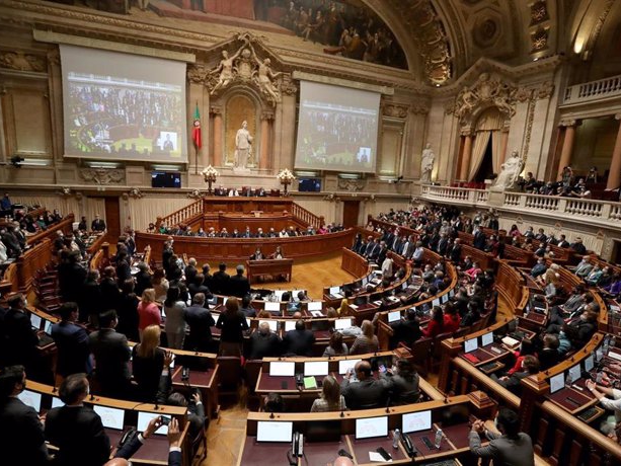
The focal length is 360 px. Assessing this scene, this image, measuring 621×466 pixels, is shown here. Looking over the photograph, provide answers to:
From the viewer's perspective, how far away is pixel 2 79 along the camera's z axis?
1390 cm

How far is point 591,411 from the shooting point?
375 cm

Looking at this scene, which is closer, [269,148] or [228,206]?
[228,206]

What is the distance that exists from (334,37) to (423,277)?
48.9 ft

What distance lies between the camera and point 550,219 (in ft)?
42.5

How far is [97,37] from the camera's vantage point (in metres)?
14.6

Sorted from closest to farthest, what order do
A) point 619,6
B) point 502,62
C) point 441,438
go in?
point 441,438 → point 619,6 → point 502,62

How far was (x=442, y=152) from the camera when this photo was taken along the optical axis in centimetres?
2101

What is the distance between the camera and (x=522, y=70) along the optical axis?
16.1 metres

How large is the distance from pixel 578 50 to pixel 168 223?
59.5 ft

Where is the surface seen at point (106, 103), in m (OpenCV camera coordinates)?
(-8.49, -5.38, 14.99)

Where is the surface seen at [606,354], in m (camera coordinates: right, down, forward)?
(4.10, 1.68, 5.11)

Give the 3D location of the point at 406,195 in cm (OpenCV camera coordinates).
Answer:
(573, -227, 2175)

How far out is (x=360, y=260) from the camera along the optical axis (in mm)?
11879

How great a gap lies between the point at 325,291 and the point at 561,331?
13.9ft

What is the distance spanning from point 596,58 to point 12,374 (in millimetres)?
20211

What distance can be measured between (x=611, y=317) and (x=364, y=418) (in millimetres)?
5621

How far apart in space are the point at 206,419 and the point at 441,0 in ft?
69.1

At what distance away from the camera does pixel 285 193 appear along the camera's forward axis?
17.5m

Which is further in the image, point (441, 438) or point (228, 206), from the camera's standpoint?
point (228, 206)

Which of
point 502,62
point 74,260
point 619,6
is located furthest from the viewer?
point 502,62

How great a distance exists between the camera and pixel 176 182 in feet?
54.6
